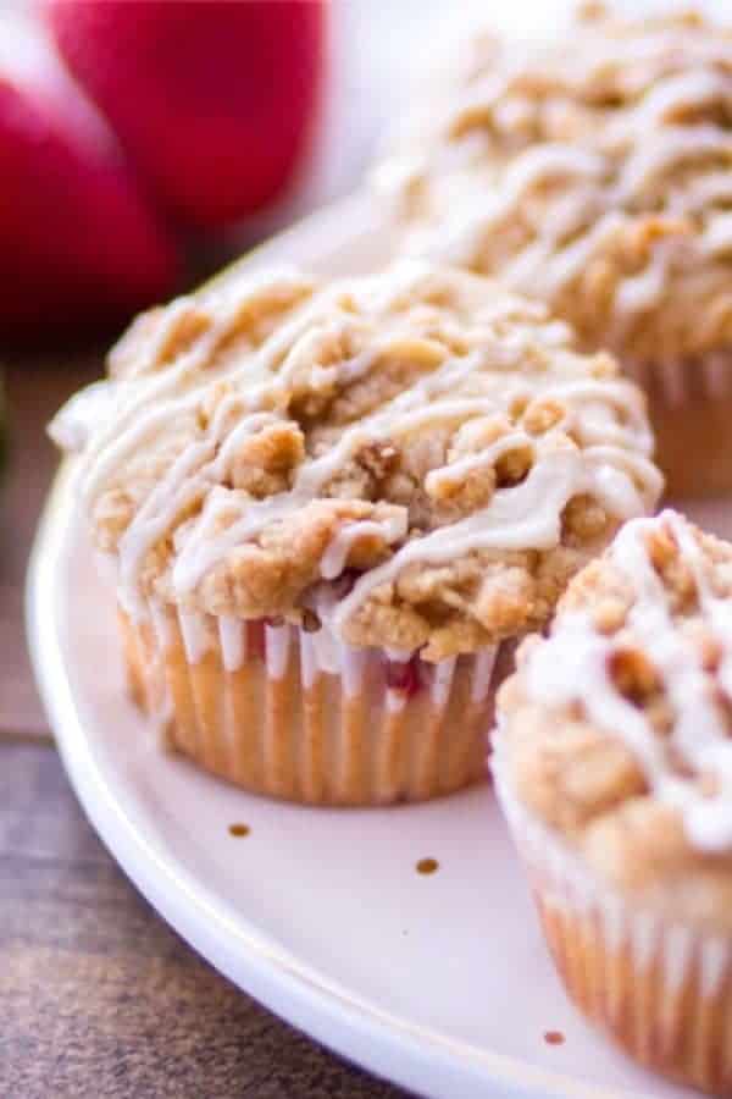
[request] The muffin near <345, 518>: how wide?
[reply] 74 mm.
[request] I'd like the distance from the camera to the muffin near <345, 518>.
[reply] 303 mm.
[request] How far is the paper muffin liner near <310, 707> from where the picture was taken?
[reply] 319 mm.
